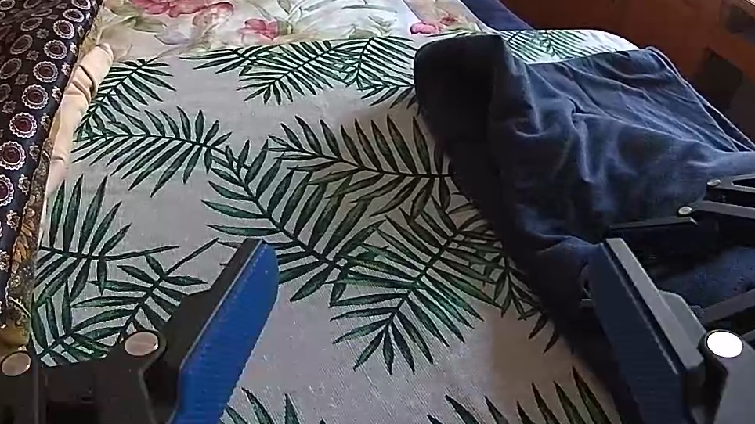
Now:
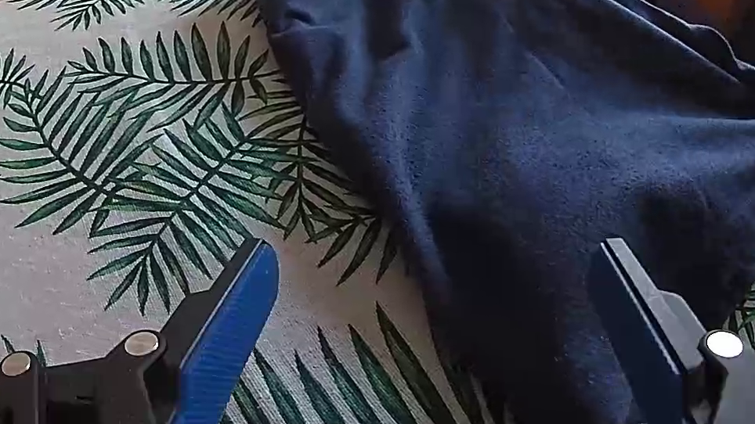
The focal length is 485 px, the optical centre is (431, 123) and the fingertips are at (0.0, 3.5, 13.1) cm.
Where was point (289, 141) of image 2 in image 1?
[493, 236]
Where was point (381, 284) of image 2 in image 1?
[575, 352]
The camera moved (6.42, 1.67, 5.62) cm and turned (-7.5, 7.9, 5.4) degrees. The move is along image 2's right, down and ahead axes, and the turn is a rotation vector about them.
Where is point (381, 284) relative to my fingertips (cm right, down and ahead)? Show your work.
In image 1: (575, 352)
Lens distortion: too large to triangulate
Depth ≈ 16.6 cm
Right of the camera ≈ -1.8 cm
Down from the camera ≈ 5.8 cm
Offset = (right, down, depth) - fingertips = (-1.8, 5.8, 16.6) - (0.0, 3.5, 13.1) = (-1.8, 2.3, 3.5) cm
Between the fingers? no
